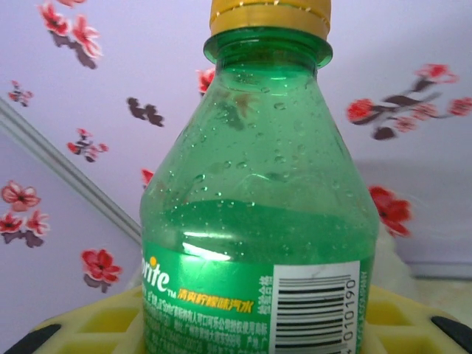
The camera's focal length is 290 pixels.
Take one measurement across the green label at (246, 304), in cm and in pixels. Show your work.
Physical size ≈ 4.7 cm
Opposite edges: (143, 297), (363, 314)
Size in the image = √((363 − 143)² + (314 − 297)²) = 221 px
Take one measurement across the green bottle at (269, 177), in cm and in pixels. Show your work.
Physical size ≈ 5.0 cm
Opposite edges: (153, 177), (360, 177)
Size in the image = 360 − 153 = 207 px
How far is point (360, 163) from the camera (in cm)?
38.6
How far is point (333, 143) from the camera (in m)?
0.068
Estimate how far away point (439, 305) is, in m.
0.408
